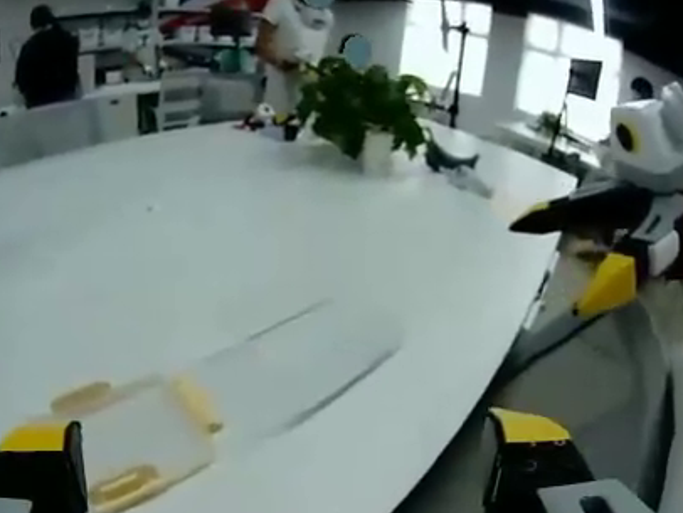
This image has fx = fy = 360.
Question: Distance, the big white tabletop at (157, 256) to the spot at pixel (374, 483)?
Answer: 16.0 inches

Question: The green plant at (362, 113) is how far from the camera?
Answer: 32.9 inches

Question: Please report how much more distance separates the camera from the spot at pixel (103, 312) than from the spot at pixel (374, 483).
Answer: 3.8 inches

Question: How far does the big white tabletop at (157, 256) lie from the point of view of this shot?
Answer: 18.2 inches

